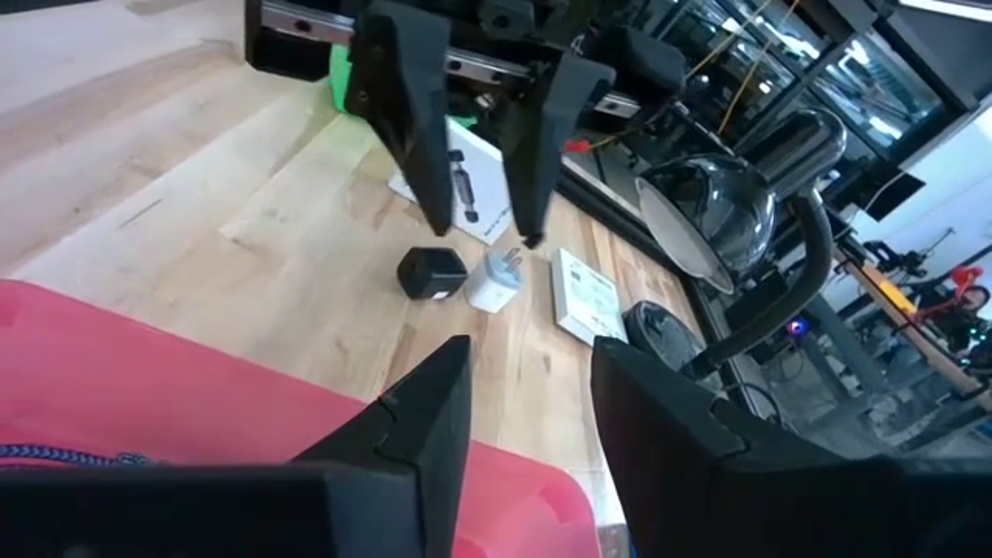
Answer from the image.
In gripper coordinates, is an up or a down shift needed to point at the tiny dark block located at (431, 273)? down
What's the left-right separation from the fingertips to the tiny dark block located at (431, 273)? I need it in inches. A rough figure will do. 2 inches to the left
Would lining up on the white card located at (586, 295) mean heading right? yes
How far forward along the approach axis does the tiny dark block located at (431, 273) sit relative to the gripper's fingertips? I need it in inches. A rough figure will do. 10 inches
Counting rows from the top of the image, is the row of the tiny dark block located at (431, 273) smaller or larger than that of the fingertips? smaller
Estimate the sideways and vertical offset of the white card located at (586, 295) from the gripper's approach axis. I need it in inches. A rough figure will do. 3 inches to the right; 6 inches down
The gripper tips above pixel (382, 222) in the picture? no
